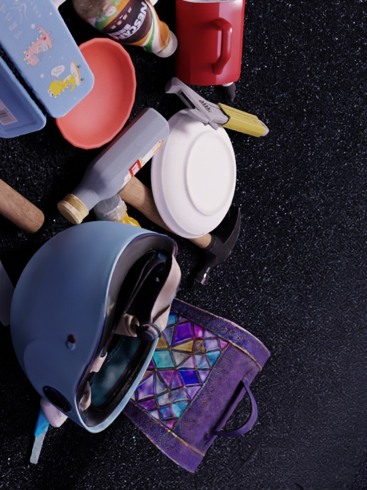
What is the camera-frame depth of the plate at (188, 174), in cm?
87.2
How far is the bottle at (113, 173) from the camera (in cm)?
75.3
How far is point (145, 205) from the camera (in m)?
0.90
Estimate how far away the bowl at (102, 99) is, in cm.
70.0
